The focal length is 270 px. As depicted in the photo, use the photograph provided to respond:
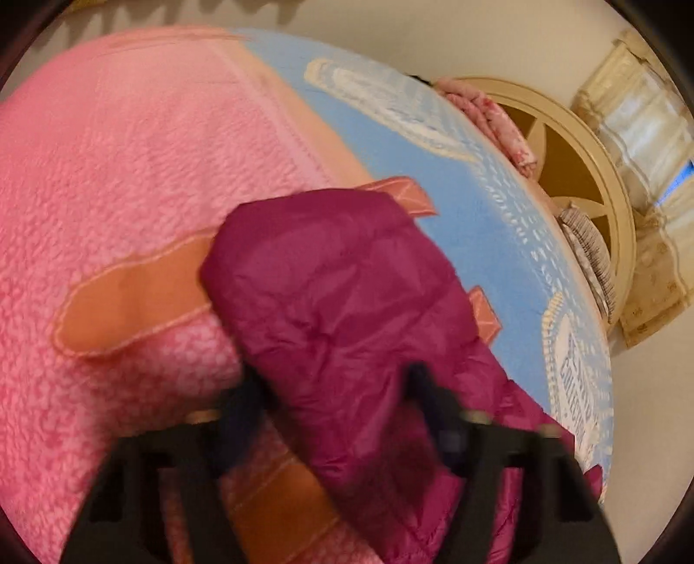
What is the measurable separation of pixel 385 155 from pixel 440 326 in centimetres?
18.7

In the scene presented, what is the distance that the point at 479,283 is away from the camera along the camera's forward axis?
0.696 ft

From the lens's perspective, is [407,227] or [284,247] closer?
[284,247]

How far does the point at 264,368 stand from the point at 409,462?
7.3cm

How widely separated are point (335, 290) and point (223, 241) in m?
0.048

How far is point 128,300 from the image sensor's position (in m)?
0.082

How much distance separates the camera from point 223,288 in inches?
3.63

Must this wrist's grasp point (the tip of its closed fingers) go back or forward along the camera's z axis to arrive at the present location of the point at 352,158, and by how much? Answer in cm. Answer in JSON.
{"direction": "forward", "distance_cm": 7.2}

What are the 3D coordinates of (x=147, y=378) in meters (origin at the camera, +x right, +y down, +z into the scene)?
(-0.071, 0.031, 0.076)

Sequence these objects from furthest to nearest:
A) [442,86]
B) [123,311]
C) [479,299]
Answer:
[442,86] > [479,299] > [123,311]

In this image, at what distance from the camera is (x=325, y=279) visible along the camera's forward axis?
104 mm

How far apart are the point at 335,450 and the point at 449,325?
0.273ft

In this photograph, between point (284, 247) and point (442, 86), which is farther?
point (442, 86)

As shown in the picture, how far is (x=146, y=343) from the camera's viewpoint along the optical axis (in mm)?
81

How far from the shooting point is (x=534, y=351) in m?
0.225

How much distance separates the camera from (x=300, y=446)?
3.67 inches

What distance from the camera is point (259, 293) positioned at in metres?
0.093

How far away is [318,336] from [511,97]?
1.768 m

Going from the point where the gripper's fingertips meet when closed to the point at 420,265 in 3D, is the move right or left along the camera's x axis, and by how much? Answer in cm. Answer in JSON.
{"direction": "right", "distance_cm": 4.1}

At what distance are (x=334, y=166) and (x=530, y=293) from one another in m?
0.283

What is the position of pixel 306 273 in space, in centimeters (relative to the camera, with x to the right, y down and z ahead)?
(-1.3, -0.8, 10.1)

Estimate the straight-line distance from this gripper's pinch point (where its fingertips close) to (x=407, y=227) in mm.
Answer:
80

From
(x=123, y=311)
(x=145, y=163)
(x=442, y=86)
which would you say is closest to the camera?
(x=123, y=311)

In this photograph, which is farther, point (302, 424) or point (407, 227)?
point (407, 227)

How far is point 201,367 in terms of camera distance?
0.089 meters

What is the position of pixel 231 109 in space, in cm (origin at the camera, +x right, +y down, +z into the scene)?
(-8.8, -15.1, 16.5)

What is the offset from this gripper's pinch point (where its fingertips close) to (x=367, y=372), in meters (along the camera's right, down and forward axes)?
(0.011, -0.004, -0.029)
